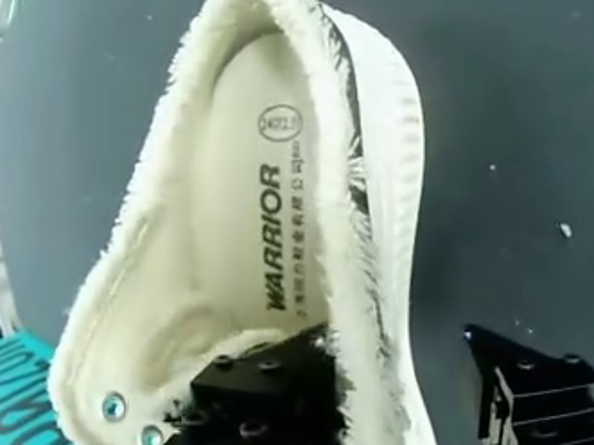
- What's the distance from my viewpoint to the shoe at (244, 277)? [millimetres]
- Close to 126 millimetres.
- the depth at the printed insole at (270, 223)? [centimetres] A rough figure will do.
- About 12 centimetres.
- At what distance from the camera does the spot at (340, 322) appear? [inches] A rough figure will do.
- Its depth is about 3 inches.
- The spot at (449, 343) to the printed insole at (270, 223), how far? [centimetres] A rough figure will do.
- Around 8 centimetres.
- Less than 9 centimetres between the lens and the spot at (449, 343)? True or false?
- false
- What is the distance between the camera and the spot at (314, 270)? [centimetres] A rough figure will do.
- 12 centimetres, roughly.
